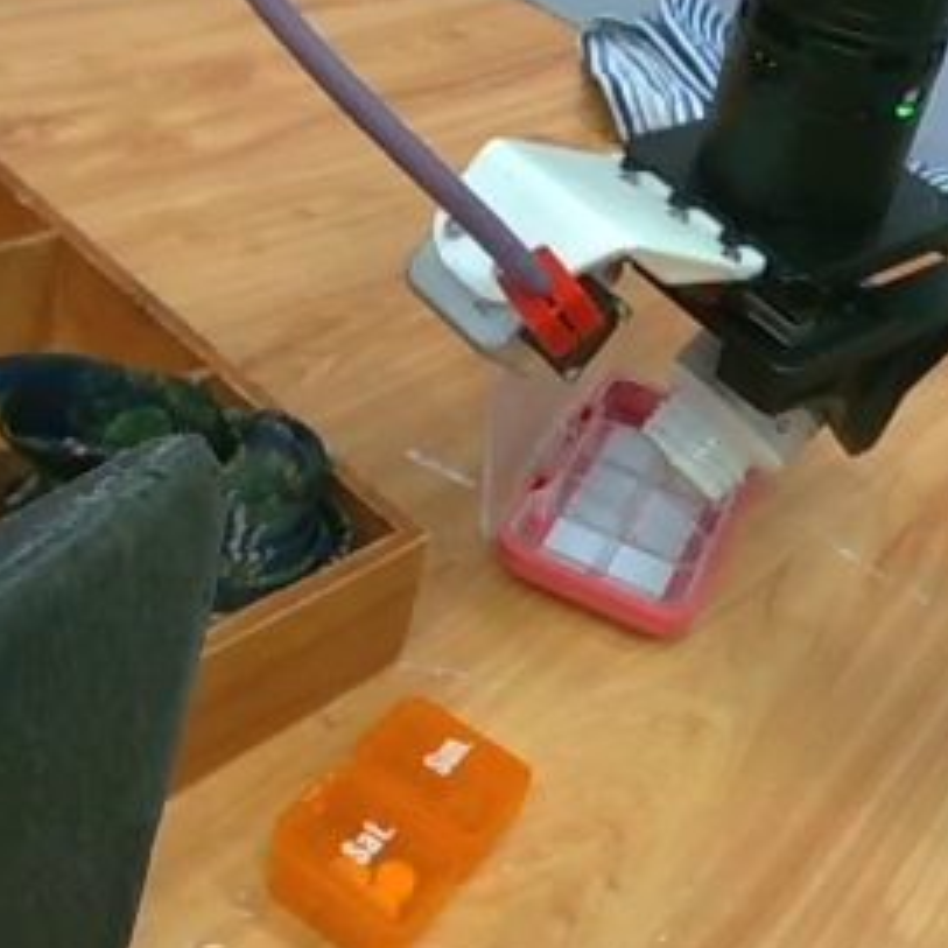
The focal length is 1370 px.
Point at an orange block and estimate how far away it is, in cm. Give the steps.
Pixel: (393, 823)
Edge pixels: (309, 926), (473, 730)
Span in pixels = √((473 − 309)² + (926 − 730)²) = 256 px
Physical span ≈ 5.9 cm
Depth = focal length × physical span / span in pixels = 1370 × 5.9 / 256 = 31.6 cm
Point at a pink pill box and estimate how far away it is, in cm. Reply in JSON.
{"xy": [606, 526], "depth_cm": 45.2}
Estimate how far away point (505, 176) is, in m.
0.341
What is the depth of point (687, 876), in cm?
35.2
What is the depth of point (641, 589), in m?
0.426
